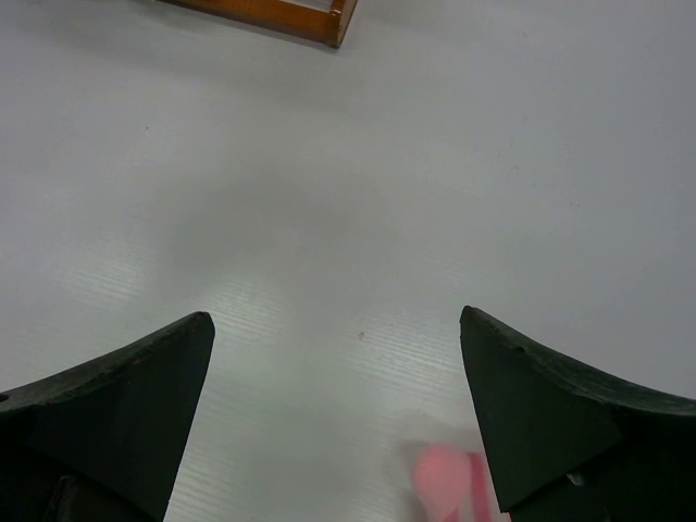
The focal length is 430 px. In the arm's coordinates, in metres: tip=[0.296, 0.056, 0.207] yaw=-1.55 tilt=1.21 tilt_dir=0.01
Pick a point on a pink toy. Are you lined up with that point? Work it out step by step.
Pink toy: at (448, 475)
Going straight down, the gripper lands at: (338, 371)
Offset right in the image: about 0.067 m
Offset up in the image: about -0.067 m
Image right, in the arm's axes = (cos(yaw), sin(yaw)) = (cos(-1.55), sin(-1.55)) = (0.021, -1.000)
Image up, in the arm's axes = (-sin(yaw), cos(yaw)) = (1.000, 0.021)
Move = offset right * image right + offset up * image up = 0.067 * (0.021, -1.000) + (-0.067) * (1.000, 0.021) = (-0.066, -0.068) m
Target = tip + move = (0.296, 0.056) + (-0.066, -0.068) = (0.230, -0.012) m
Distance to move = sqrt((-0.066)^2 + (-0.068)^2) = 0.095 m
Lined up (within 0.02 m)? 0.095 >= 0.02, so no
